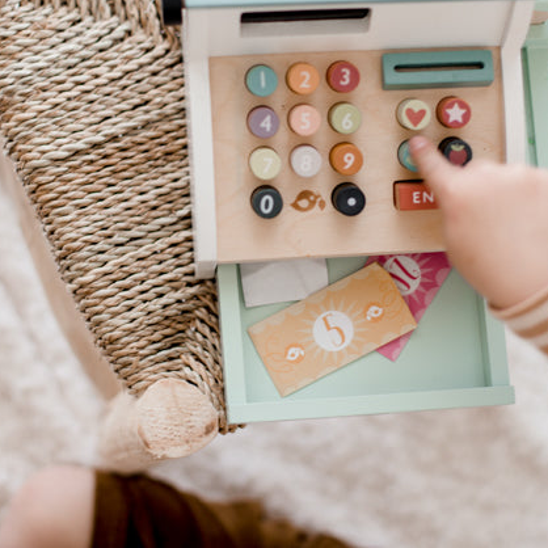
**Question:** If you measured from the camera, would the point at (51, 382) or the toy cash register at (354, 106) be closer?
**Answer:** toy cash register at (354, 106)

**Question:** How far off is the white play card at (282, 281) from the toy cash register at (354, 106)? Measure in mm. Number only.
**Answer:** 119

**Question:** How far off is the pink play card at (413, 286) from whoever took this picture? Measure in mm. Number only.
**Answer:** 733

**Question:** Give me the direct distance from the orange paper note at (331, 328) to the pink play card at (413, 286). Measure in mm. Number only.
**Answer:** 59

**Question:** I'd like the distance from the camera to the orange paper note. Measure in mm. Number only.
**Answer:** 720

